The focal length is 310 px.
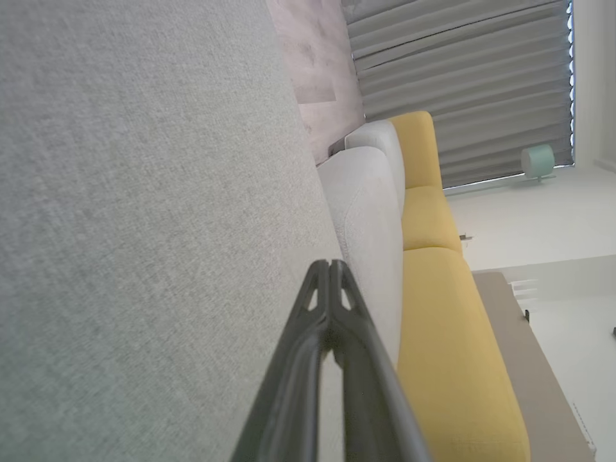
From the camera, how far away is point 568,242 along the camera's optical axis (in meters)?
1.851

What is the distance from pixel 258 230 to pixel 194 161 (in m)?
0.066

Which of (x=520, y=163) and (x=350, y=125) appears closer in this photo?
(x=350, y=125)

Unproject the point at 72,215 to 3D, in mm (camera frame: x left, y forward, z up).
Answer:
(87, 119, 6)

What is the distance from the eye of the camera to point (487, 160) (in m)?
3.316

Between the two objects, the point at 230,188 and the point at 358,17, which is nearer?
the point at 230,188

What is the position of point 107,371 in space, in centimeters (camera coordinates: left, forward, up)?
(7.7, 12.0, -5.4)

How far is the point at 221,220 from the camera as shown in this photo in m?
0.192

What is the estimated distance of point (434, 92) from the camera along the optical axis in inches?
126.39

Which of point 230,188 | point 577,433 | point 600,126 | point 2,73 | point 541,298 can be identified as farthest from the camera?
point 600,126

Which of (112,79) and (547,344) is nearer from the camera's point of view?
(112,79)

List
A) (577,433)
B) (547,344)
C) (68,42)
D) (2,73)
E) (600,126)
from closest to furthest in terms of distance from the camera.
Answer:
1. (2,73)
2. (68,42)
3. (577,433)
4. (547,344)
5. (600,126)

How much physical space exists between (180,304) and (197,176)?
0.072m

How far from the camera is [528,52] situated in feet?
9.386

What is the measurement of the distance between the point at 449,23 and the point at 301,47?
2157mm

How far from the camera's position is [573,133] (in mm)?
2979

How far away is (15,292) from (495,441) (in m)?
0.949

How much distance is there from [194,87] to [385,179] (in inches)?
43.64

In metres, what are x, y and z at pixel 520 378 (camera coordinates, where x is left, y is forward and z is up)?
(-0.821, 1.125, -0.574)

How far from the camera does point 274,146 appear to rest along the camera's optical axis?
0.919 feet

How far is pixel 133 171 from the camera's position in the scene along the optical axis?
14.5 cm

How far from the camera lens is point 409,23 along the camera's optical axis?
3048 mm

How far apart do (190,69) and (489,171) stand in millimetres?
3816
